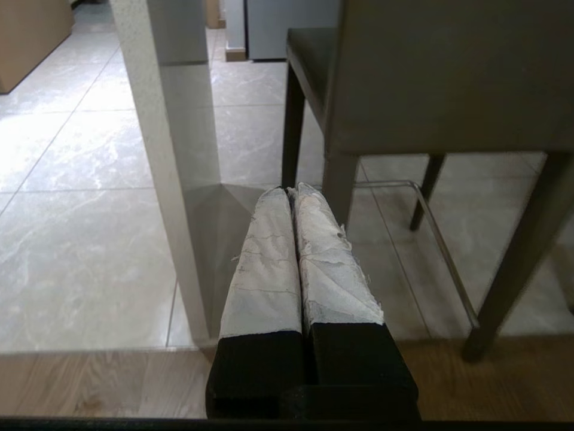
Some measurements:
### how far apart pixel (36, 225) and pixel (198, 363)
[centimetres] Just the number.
71.6

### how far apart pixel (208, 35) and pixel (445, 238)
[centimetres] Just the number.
202.9

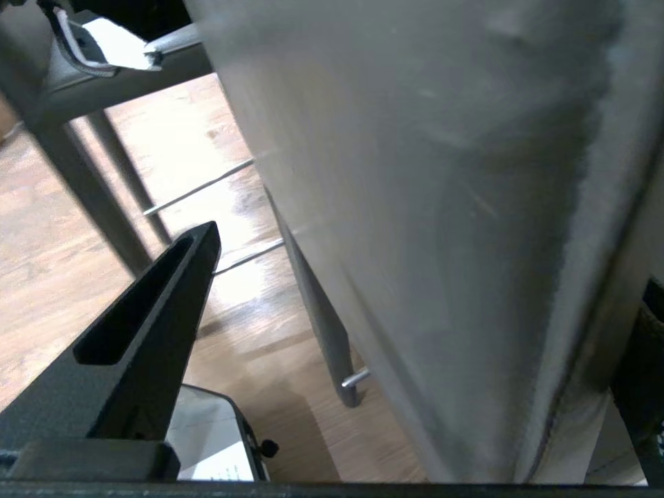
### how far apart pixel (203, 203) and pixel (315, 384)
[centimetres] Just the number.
68.9

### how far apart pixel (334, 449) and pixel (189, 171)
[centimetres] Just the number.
101.4

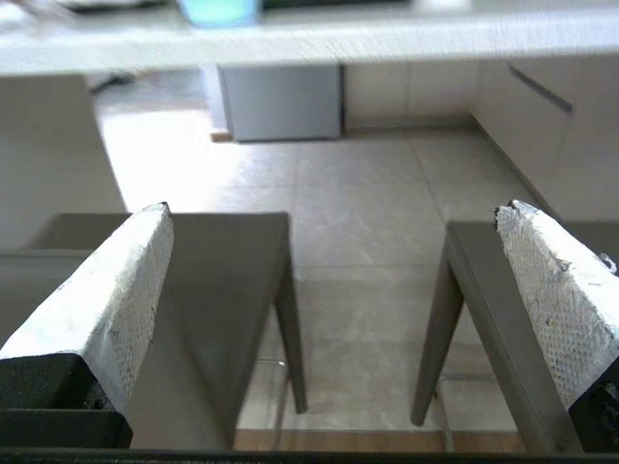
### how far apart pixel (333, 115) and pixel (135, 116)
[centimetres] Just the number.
138.7

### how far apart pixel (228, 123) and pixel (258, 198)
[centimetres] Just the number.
72.0

